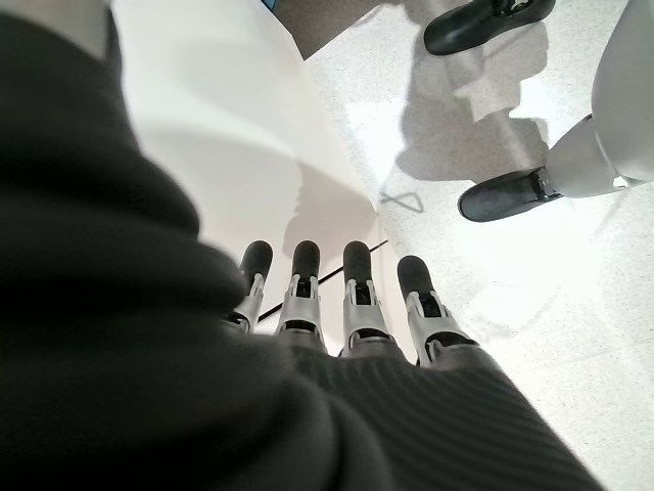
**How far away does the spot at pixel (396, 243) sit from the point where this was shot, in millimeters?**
about 564 millimeters

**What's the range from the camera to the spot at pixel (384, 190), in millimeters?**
about 573 millimeters

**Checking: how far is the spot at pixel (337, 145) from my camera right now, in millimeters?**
about 492 millimeters

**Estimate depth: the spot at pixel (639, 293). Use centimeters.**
about 42.5 centimeters

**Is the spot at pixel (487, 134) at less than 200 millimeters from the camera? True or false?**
false

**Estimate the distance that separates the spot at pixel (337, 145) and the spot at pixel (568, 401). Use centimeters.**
about 54.4 centimeters

